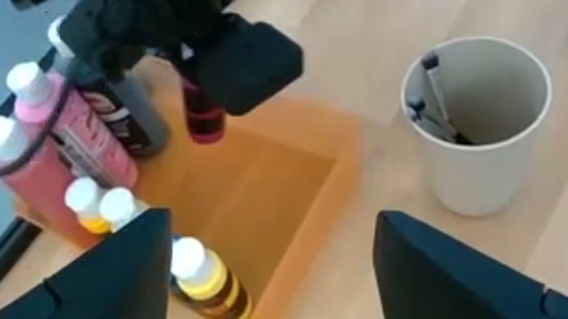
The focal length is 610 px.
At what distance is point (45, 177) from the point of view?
0.44 m

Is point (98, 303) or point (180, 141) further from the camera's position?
point (180, 141)

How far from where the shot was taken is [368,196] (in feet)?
1.65

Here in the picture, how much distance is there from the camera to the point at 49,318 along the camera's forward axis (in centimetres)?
6.4

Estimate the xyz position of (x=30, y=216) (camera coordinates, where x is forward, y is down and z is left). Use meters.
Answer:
(0.485, 0.048, 0.210)

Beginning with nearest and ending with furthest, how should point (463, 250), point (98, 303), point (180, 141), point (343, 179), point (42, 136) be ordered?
point (98, 303) < point (463, 250) < point (42, 136) < point (343, 179) < point (180, 141)

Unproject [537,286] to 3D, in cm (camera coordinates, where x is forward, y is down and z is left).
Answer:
(8.0, 1.6, -3.1)

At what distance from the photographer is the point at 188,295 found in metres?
0.42

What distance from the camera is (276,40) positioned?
38.0cm

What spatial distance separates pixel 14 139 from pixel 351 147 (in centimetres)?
24.7

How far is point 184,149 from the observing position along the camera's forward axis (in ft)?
1.89

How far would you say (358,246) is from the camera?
1.584 feet

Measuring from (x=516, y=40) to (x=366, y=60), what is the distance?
129mm

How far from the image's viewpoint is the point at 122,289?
0.07m

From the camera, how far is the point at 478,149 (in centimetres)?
36.5

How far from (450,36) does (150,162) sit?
0.30 m

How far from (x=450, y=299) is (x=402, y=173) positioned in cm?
43.1

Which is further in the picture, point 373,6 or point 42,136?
point 373,6

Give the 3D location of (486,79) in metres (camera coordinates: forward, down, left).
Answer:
(0.420, -0.054, -0.134)

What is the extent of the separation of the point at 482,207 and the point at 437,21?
0.20 metres

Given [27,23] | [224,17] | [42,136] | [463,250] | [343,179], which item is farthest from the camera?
[27,23]

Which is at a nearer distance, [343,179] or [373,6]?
[343,179]
